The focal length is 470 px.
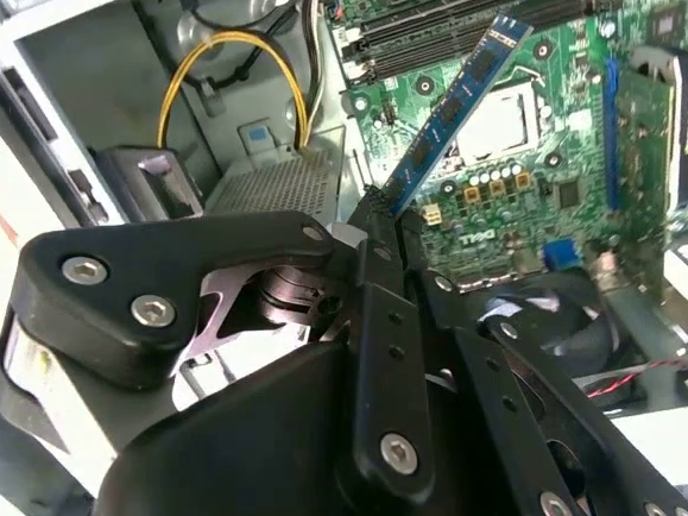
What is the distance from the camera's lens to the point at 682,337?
27.7 centimetres

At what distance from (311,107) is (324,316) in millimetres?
219

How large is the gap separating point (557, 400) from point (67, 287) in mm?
95

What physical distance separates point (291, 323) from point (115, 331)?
0.05 meters

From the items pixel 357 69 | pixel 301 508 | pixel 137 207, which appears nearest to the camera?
pixel 301 508

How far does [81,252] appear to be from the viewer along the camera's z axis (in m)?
0.07

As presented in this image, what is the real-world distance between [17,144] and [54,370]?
0.455ft

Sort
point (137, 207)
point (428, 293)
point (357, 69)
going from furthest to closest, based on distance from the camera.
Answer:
point (357, 69) > point (137, 207) > point (428, 293)

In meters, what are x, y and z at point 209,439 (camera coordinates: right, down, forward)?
(-0.017, 0.023, 0.060)

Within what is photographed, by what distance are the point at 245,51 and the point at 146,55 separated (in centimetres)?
6.0

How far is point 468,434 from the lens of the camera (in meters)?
0.08

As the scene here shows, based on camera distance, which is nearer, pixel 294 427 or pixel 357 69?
pixel 294 427

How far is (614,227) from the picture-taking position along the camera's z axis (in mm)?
351

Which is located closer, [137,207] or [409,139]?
[137,207]

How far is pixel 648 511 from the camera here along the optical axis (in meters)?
0.08

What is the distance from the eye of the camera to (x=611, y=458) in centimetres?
8.6

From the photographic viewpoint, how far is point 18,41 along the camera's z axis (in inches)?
6.33

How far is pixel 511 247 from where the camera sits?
0.36 meters

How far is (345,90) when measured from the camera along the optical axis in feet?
1.03

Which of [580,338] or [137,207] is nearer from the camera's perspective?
[137,207]

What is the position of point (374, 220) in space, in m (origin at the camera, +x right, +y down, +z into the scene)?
(0.009, -0.011, 0.144)

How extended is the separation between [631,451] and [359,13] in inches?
10.64

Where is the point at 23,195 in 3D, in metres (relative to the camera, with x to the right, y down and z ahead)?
(-0.123, -0.024, 0.179)
